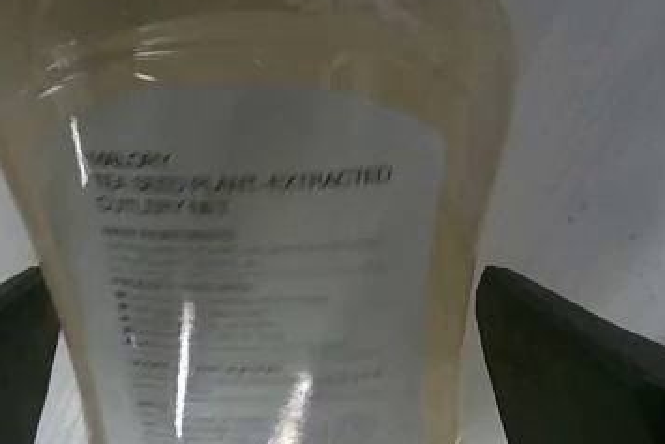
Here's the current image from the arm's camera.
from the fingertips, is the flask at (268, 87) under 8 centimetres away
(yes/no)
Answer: yes
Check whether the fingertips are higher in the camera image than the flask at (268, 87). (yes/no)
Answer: no
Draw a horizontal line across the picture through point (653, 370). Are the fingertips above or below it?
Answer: above
